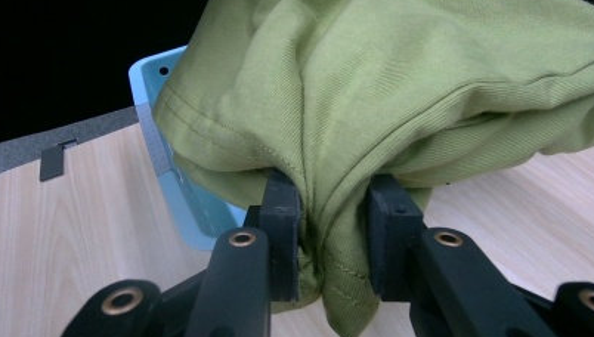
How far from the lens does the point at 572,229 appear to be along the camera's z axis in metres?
0.25

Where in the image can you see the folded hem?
(384,142)

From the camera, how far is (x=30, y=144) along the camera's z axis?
46.52 inches

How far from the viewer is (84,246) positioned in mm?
263

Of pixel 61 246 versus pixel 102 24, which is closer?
pixel 61 246

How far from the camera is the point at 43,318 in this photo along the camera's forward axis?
22.8cm

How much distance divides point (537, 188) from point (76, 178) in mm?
424

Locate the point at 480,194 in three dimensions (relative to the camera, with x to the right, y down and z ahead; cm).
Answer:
(15.8, 2.2, 27.5)

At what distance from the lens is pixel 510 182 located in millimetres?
281

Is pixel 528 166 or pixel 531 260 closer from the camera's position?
pixel 531 260

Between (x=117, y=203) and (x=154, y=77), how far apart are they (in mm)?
119

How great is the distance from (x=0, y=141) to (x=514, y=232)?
4.865ft

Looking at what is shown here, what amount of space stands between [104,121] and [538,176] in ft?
4.18

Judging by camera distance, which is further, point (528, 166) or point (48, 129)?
point (48, 129)

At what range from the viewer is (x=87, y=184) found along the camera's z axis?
0.30m

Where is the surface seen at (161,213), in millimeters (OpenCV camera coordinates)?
(-118, 39, 280)

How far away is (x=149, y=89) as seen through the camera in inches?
10.77

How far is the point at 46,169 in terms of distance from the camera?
31.6 cm
